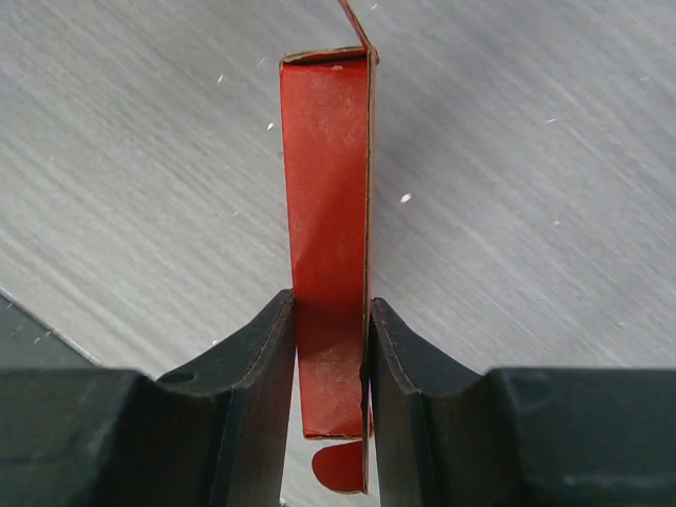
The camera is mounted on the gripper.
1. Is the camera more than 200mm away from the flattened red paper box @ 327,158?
No
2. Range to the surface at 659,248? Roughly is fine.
The depth is 220mm.
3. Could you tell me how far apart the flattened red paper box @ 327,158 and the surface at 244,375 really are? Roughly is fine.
My estimate is 62mm.
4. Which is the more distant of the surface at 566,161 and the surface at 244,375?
Probably the surface at 566,161.
